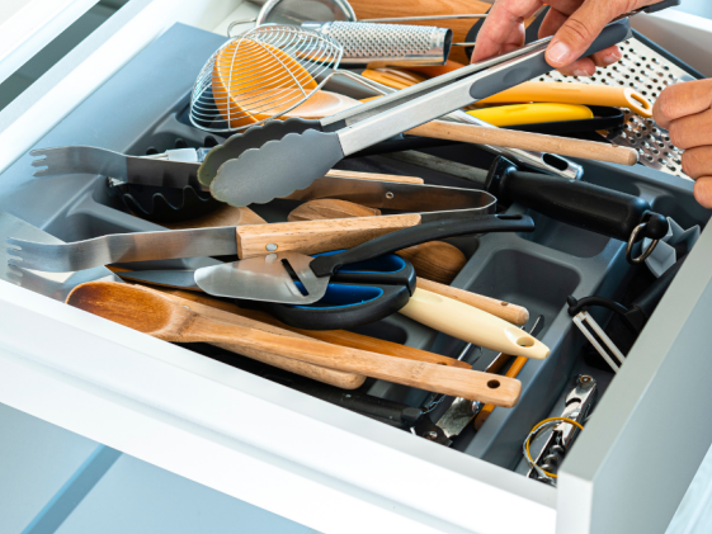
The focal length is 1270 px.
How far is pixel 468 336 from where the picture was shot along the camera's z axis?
0.77m

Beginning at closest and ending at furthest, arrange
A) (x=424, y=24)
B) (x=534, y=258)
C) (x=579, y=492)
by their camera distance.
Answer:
(x=579, y=492)
(x=534, y=258)
(x=424, y=24)

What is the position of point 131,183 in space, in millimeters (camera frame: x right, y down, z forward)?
(-153, -58, 890)

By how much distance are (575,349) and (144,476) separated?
0.49 meters

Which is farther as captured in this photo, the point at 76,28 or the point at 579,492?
the point at 76,28

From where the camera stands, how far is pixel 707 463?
5.26ft

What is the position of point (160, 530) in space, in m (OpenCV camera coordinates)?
(-0.18, 0.25, 1.23)

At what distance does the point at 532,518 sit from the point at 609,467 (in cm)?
6

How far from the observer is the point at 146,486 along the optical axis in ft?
3.89

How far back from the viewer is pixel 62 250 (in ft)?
2.62

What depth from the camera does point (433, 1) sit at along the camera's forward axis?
41.2 inches

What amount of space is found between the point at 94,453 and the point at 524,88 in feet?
1.58

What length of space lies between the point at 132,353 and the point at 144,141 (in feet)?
0.86

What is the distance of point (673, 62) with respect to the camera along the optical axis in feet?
3.20

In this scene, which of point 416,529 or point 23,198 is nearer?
point 416,529

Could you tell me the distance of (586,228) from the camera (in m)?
0.86

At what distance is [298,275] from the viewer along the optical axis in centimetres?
80

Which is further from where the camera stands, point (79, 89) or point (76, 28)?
point (76, 28)

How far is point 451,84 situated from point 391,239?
0.35 ft

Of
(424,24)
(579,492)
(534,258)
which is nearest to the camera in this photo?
(579,492)

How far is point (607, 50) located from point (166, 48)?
35 cm

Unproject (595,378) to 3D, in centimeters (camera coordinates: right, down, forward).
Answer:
(16, 7, 82)

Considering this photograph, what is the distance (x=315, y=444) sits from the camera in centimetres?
71
